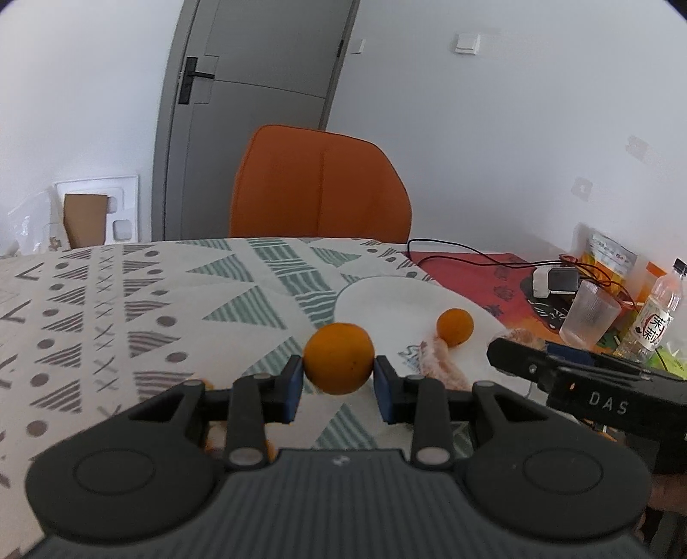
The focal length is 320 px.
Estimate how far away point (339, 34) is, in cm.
130.9
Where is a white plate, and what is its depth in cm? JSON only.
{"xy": [399, 311], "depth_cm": 34.7}
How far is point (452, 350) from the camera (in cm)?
32.2
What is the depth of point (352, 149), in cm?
76.9
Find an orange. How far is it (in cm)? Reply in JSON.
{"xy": [339, 352], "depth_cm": 13.6}
